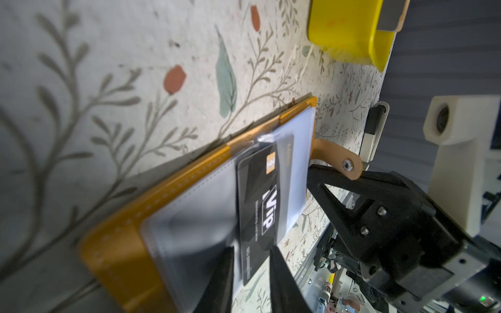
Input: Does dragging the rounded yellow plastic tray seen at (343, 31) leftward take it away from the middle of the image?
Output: no
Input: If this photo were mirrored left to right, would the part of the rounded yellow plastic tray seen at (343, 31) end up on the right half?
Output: no
